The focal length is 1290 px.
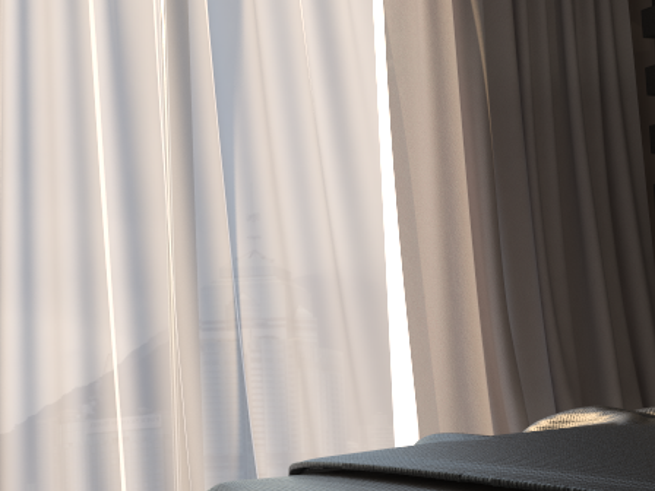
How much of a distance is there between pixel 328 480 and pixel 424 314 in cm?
222

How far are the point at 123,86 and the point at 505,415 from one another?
152 cm

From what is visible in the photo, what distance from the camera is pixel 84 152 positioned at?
343cm

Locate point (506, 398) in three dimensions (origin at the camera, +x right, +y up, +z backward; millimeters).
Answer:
(544, -463, -3902)

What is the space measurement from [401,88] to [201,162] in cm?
73

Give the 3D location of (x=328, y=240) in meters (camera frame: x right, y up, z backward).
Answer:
(0.00, 0.02, -3.80)

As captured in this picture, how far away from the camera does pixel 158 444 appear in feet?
11.4

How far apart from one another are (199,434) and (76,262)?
602 mm

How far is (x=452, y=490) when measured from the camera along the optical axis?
1418 mm

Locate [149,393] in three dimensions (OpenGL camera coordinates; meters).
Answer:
(-0.48, -0.40, -3.48)

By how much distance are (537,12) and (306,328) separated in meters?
1.37

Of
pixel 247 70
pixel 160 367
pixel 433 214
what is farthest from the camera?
pixel 433 214

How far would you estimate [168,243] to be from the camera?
11.6 feet

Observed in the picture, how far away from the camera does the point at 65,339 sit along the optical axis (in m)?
3.40

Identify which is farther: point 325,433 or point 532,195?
point 532,195

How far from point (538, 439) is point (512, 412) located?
225 cm

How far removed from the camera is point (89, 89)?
345 centimetres

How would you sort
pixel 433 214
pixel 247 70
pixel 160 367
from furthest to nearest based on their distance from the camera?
pixel 433 214 > pixel 247 70 > pixel 160 367

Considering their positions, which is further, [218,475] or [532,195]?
[532,195]

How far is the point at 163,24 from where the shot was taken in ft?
12.1

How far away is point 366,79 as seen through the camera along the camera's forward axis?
3.97 m

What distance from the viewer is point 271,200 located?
12.2ft

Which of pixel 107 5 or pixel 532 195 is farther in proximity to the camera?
pixel 532 195
